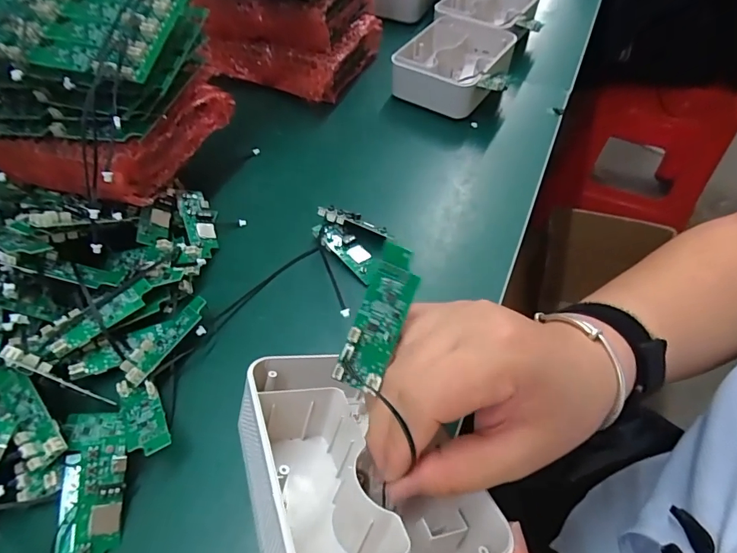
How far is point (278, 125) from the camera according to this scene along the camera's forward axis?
18.00 inches

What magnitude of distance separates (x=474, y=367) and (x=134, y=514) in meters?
0.225

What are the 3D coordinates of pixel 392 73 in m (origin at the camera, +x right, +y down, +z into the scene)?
(0.026, -0.220, 0.467)

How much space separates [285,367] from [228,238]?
0.172 m

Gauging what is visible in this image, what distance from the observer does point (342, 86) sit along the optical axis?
19.61 inches

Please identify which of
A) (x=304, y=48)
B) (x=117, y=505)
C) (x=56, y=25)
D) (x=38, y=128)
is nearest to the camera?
(x=117, y=505)

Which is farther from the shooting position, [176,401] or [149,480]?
[176,401]

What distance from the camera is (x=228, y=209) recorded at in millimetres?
398

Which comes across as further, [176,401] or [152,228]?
[152,228]

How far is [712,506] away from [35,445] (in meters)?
0.376

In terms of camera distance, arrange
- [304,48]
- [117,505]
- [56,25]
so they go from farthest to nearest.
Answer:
[304,48], [56,25], [117,505]

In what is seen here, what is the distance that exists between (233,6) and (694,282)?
49.9 cm

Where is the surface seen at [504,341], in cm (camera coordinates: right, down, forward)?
(5.6, 2.7, 17.9)

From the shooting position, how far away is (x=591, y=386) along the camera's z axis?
20.6 cm

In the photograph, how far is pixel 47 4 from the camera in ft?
0.959

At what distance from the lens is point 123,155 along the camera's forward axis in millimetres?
311

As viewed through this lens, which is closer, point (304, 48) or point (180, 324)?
point (180, 324)

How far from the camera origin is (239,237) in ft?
1.243

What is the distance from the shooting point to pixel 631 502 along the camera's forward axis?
30.8cm

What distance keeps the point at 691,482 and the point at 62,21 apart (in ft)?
1.596

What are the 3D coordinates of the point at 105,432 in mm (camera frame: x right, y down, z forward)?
(-167, 99, 273)

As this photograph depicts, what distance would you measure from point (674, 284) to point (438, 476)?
0.223 metres

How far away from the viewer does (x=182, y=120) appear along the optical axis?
1.162ft
